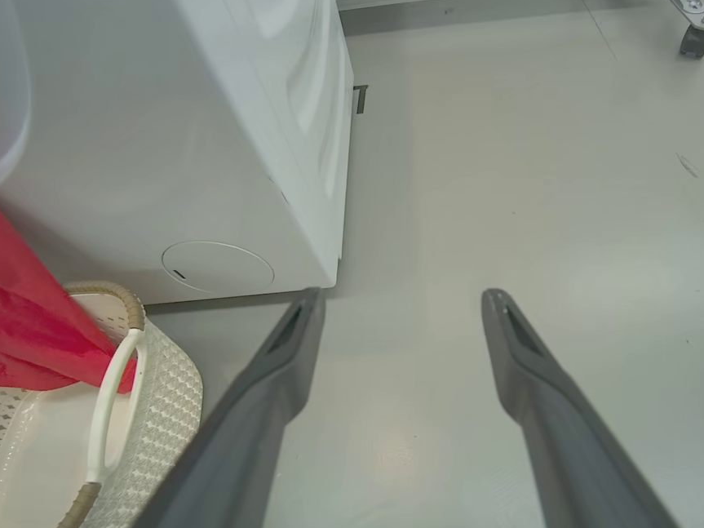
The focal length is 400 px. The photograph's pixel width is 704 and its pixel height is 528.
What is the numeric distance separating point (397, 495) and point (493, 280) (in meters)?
0.235

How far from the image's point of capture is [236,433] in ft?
0.210

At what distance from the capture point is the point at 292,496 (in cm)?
35.9

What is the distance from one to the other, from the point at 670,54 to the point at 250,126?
70.1cm

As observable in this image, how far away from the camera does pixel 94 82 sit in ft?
0.783

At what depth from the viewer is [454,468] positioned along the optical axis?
34.0 cm

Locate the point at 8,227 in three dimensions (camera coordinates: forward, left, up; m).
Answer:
(0.328, 0.270, 0.029)

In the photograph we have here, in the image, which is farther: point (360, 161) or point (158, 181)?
point (360, 161)

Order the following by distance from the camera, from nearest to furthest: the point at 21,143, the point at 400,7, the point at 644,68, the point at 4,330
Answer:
the point at 21,143 → the point at 4,330 → the point at 644,68 → the point at 400,7

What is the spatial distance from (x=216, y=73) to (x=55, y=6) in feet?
0.260

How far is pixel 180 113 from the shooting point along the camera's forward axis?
0.839 feet

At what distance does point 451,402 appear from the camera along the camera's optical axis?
0.371 metres

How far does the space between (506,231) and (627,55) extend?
425mm

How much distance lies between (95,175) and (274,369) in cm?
29.8

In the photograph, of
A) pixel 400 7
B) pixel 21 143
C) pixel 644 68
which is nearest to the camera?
pixel 21 143

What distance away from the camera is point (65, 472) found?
0.418m

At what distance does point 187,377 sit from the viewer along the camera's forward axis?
1.282 feet

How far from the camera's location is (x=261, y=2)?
300 mm

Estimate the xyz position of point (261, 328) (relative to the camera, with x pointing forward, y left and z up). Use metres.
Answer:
(0.462, 0.101, -0.073)

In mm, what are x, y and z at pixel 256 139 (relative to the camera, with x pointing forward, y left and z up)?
(277, 64, 85)

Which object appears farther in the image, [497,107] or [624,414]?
[497,107]

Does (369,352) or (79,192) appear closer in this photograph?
(79,192)

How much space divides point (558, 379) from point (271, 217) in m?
0.296
